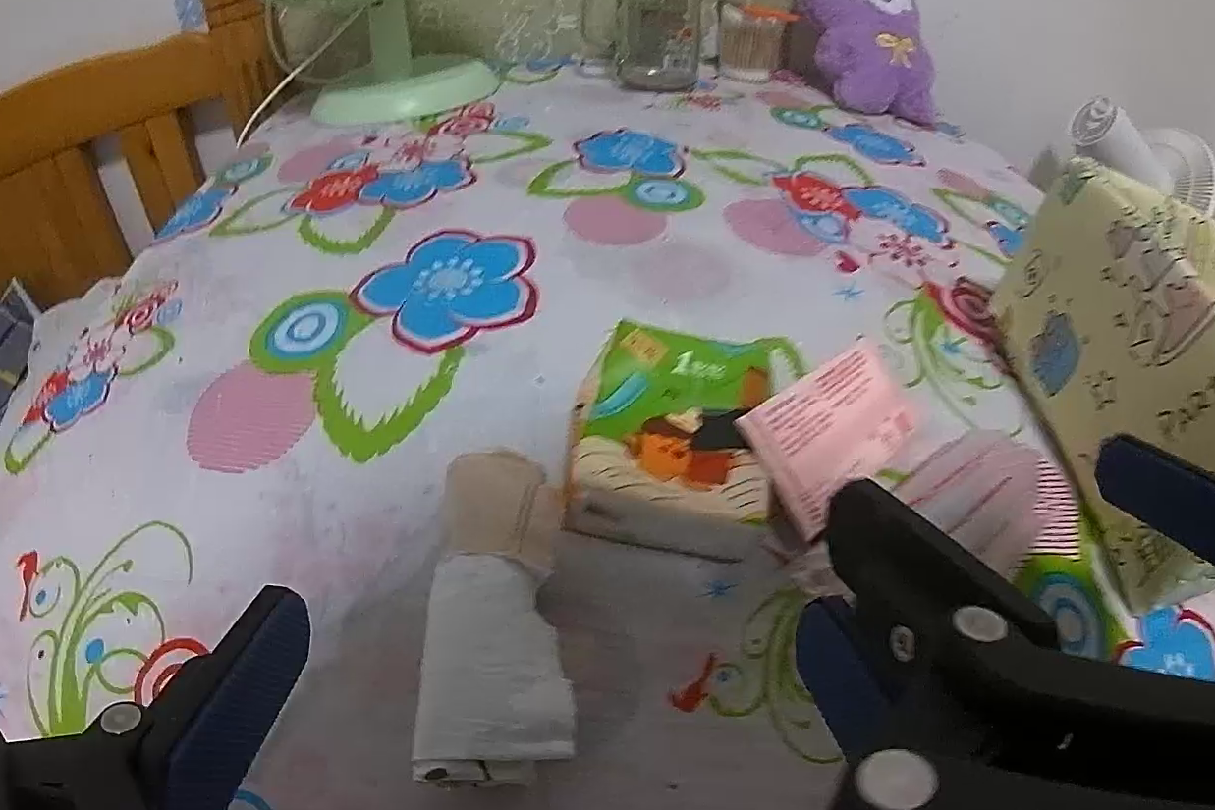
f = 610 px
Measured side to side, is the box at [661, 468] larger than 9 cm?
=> No
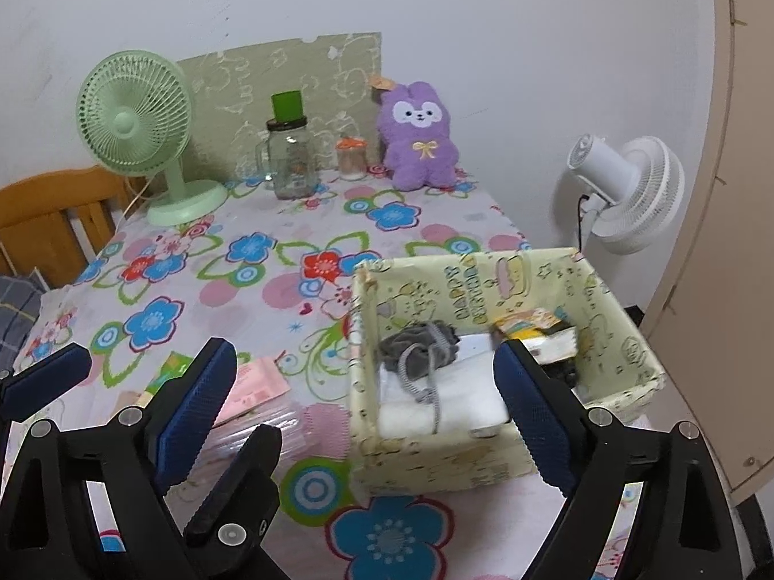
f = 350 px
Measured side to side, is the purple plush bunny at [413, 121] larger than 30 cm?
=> No
